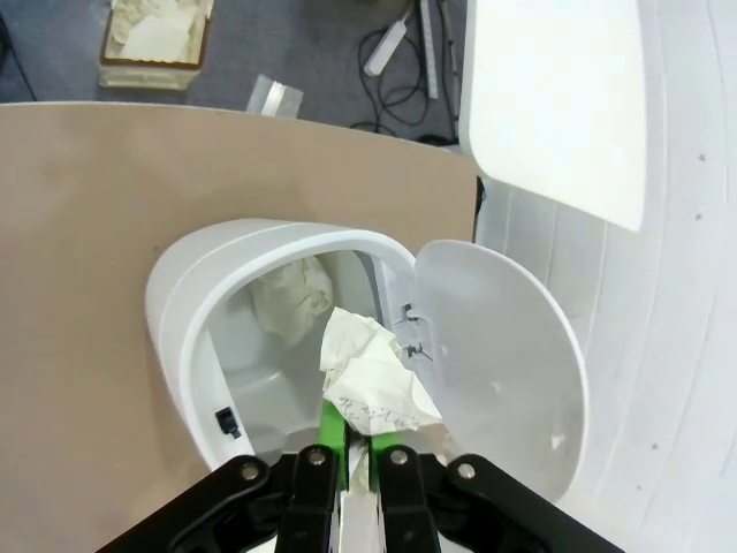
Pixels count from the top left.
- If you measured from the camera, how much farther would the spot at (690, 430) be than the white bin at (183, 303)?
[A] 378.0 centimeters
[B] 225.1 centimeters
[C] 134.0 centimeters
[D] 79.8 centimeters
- D
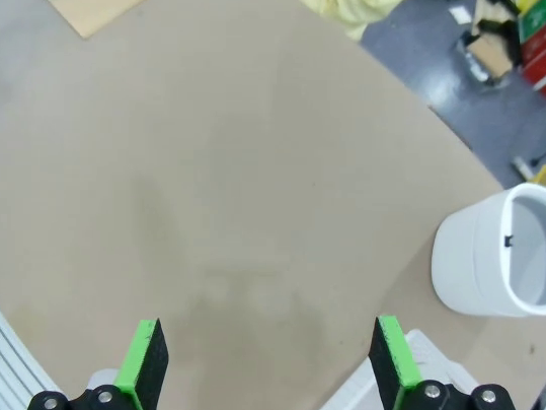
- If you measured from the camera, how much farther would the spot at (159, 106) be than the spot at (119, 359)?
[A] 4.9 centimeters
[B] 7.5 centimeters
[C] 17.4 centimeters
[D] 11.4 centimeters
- B
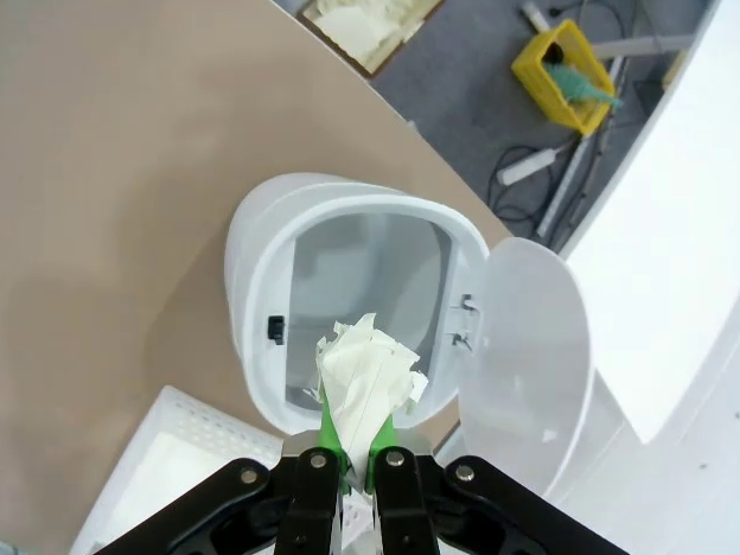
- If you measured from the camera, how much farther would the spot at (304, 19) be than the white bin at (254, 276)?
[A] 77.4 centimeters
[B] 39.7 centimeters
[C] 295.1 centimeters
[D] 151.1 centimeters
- A
